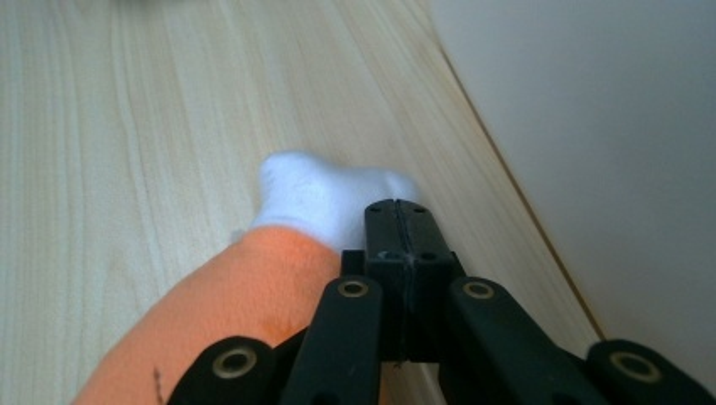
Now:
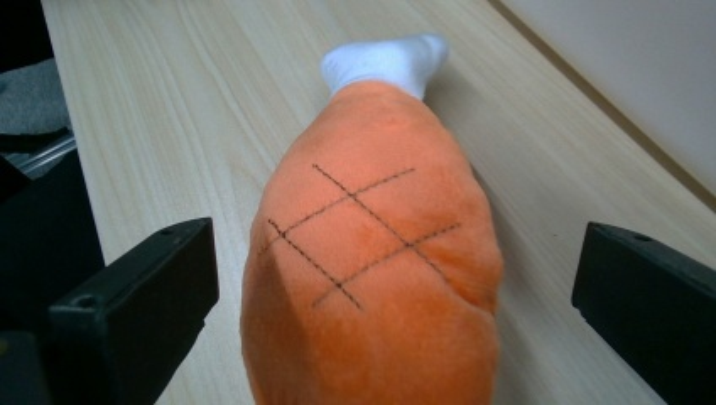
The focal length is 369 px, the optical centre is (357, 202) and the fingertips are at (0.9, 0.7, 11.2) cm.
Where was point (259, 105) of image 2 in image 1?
[168, 185]
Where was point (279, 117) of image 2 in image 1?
[188, 208]
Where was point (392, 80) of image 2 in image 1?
[325, 236]
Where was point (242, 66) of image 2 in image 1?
[162, 126]
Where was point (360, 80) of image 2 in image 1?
[285, 224]
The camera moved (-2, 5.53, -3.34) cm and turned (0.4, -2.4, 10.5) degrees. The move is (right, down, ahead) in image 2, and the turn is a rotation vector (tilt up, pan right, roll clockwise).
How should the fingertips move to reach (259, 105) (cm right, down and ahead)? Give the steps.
In image 1: (168, 185)
Lens distortion: small
Without the rotation = (168, 185) rotated by (-0.4, 2.4, -10.5) degrees = (187, 221)
Shift in y = 221 - 105 = 116 px
Pixels from centre = 221 - 202 = 19 px
Depth = (focal length * move down - pixels from centre * move ahead) / shift = (369 * 5.53 - 19 * (-3.34)) / 116 = (2040.57 - (-63.46)) / 116 = 2104.03 / 116 = 18.1 cm
Right of the camera = (x - centre x) * depth / focal length = (259 - 357) * 18.1 / 369 = -4.8 cm
Down from the camera = (y - centre y) * depth / focal length = (105 - 202) * 18.1 / 369 = -4.8 cm
From the fingertips = (right, down, depth) - fingertips = (-4.8, -4.8, 18.1) - (0.9, 0.7, 11.2) = (-5.7, -5.5, 6.9) cm
Is that point where the fingertips would close? no
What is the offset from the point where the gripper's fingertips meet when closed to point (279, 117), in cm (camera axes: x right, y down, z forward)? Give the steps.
In image 1: (188, 208)
Lens distortion: small
Without the rotation = (188, 208) rotated by (-0.4, 2.4, -10.5) degrees = (210, 239)
Shift in y = 239 - 117 = 122 px
Pixels from centre = 239 - 202 = 37 px
Depth = (focal length * move down - pixels from centre * move ahead) / shift = (369 * 5.53 - 37 * (-3.34)) / 122 = (2040.57 - (-123.58)) / 122 = 2164.15 / 122 = 17.7 cm
Right of the camera = (x - centre x) * depth / focal length = (279 - 357) * 17.7 / 369 = -3.7 cm
Down from the camera = (y - centre y) * depth / focal length = (117 - 202) * 17.7 / 369 = -4.1 cm
From the fingertips = (right, down, depth) - fingertips = (-3.7, -4.1, 17.7) - (0.9, 0.7, 11.2) = (-4.6, -4.8, 6.5) cm
Is that point where the fingertips would close? no
